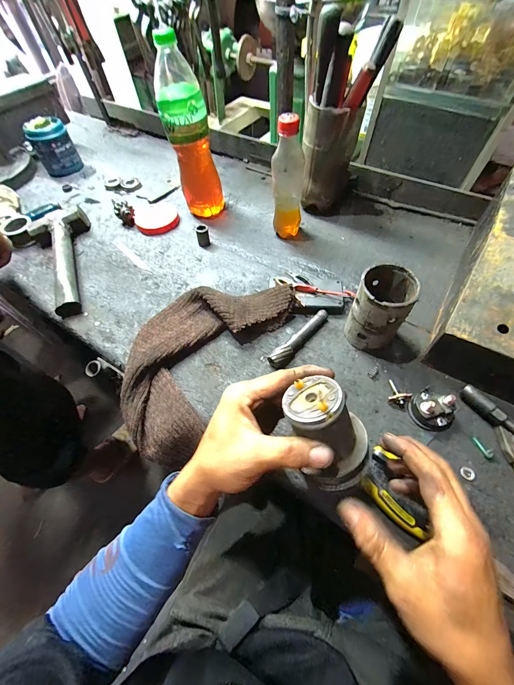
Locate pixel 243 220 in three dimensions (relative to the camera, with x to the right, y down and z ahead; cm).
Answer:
(-2.9, -25.8, 60.4)

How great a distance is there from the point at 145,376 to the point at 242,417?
0.20 meters

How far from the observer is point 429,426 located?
340 mm

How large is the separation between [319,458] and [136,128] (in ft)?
3.53

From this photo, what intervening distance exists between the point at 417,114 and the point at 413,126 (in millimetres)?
19

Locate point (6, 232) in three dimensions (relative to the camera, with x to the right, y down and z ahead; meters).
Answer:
(-0.528, -0.232, 0.598)

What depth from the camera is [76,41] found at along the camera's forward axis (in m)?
0.71

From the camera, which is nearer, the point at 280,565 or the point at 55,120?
the point at 280,565

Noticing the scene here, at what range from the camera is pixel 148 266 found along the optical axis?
1.793 ft

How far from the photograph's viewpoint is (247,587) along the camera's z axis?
0.45 meters

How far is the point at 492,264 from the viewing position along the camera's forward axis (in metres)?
0.35

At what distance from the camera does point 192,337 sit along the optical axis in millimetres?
428

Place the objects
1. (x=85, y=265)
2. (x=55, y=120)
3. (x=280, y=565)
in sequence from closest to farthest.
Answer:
1. (x=280, y=565)
2. (x=85, y=265)
3. (x=55, y=120)

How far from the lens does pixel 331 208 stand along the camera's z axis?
1.939 ft

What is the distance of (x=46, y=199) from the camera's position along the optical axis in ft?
2.24

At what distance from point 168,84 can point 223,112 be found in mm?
706

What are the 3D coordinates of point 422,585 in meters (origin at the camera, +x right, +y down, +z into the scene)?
(0.113, 0.166, 0.194)

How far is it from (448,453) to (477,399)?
0.247 feet

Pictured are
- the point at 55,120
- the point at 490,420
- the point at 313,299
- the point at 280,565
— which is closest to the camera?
the point at 490,420

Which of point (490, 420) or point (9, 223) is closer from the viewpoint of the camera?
point (490, 420)

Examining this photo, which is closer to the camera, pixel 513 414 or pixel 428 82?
pixel 513 414

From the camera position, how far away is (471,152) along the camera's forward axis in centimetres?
52.0

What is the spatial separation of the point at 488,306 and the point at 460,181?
37.2cm
